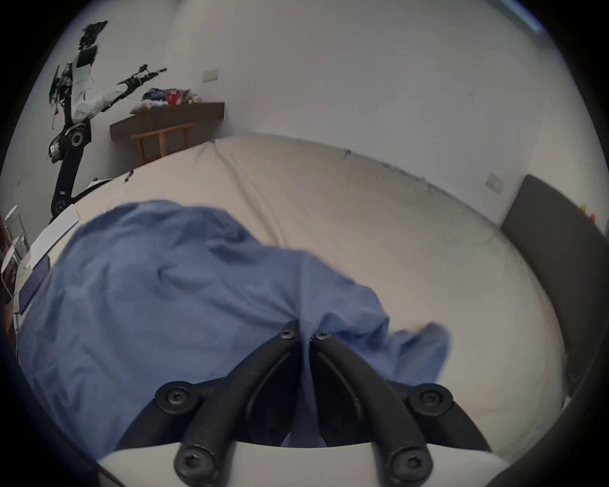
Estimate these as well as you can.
depth of the spot at (211, 234)
Options: 14cm | 34cm | 9cm | 22cm
22cm
What's the z-distance of the spot at (202, 168) from the camera?
Options: 21cm | 45cm
45cm
Measure the straight-line distance from the spot at (448, 138) to the spot at (211, 234).
Options: 212cm | 125cm
125cm
Report the depth value at the spot at (304, 197).
Options: 39cm | 20cm
39cm
